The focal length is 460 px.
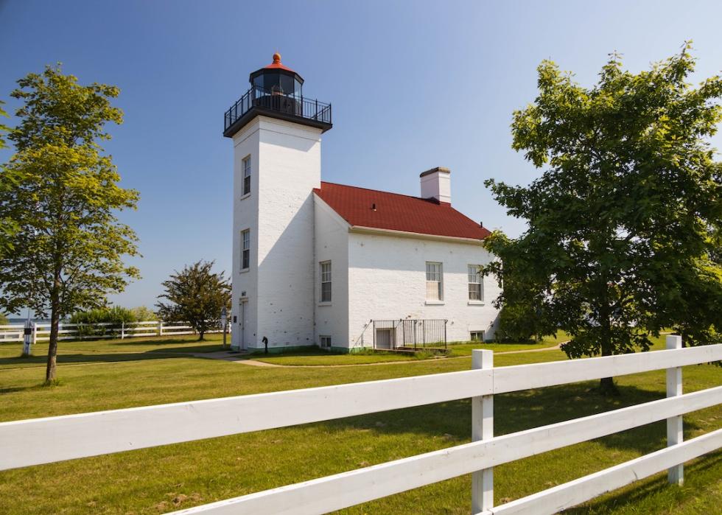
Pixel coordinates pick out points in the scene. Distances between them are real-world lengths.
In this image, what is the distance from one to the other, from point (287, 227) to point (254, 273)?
2.49 m

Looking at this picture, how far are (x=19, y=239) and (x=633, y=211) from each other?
1196 centimetres

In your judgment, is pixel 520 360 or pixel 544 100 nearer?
pixel 544 100

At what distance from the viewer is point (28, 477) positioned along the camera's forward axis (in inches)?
181

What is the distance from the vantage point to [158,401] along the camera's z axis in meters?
7.97

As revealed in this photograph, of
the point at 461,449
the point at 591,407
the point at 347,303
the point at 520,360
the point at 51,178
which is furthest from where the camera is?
the point at 347,303

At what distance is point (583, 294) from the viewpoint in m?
8.21

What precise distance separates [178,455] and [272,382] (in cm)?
493

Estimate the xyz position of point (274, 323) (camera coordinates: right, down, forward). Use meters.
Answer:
(-3.64, 2.76, 19.31)

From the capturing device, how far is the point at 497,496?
12.8 ft

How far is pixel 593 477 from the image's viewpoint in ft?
11.0

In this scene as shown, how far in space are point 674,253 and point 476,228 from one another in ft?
56.7

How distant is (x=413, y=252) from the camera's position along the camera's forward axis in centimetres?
2064

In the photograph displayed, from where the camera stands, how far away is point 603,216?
286 inches

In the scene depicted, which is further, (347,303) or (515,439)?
(347,303)

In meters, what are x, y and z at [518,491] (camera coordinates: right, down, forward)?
(1.38, 2.05, 4.03)

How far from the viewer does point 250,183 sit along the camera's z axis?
66.5 ft

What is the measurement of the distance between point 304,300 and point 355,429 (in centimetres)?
1428

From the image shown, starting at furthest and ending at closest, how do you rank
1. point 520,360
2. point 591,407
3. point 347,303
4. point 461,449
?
point 347,303 → point 520,360 → point 591,407 → point 461,449

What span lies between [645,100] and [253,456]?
26.6 ft

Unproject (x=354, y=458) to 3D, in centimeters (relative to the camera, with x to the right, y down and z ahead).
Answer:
(-7, 213, 487)

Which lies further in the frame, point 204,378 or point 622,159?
point 204,378

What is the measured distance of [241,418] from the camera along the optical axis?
202cm
